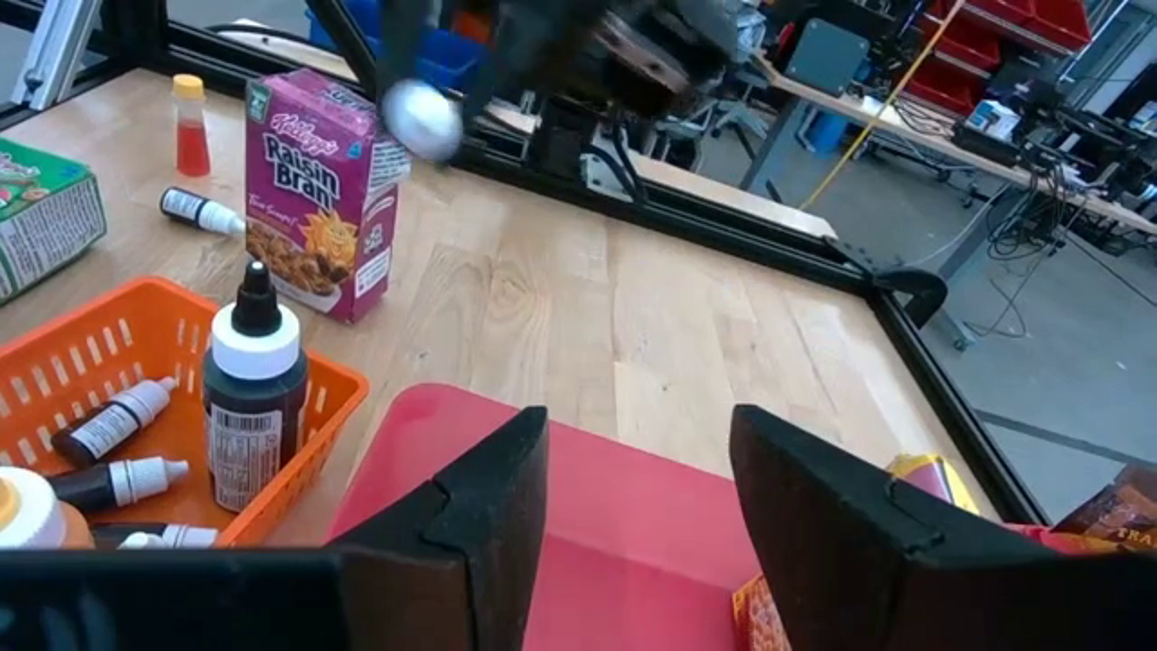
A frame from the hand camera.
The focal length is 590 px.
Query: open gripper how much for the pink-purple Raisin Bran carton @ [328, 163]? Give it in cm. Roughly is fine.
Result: 8
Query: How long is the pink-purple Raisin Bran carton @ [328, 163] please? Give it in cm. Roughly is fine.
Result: 13
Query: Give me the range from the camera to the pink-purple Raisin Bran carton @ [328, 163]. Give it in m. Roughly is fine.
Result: 0.28
